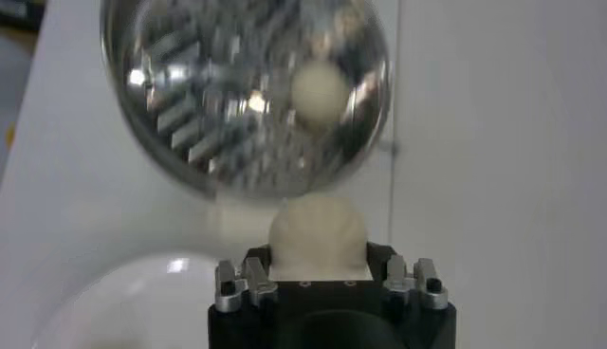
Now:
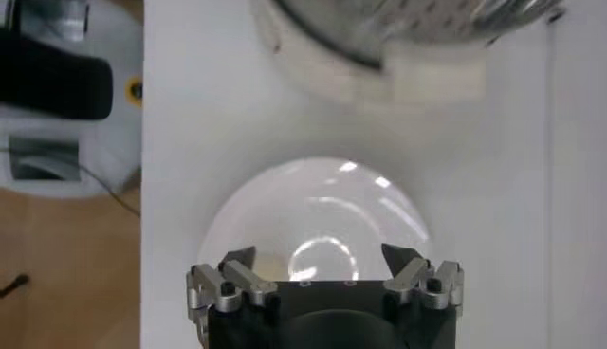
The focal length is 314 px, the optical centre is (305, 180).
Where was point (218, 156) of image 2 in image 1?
[81, 241]
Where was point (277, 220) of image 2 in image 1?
[133, 308]
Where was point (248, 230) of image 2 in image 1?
[98, 319]
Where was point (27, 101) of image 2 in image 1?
out of view
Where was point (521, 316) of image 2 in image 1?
out of view
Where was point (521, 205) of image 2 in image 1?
hidden
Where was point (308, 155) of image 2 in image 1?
[176, 244]
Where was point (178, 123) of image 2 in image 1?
[41, 206]
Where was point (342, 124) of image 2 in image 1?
[213, 218]
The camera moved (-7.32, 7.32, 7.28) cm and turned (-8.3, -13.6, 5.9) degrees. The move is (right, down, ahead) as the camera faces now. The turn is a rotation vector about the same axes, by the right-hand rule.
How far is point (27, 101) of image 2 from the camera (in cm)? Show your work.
Same point in image 1: out of view, so can't triangulate
Depth ≈ 76.4 cm
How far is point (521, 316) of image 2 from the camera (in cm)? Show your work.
Same point in image 1: out of view, so can't triangulate
Depth ≈ 47.0 cm
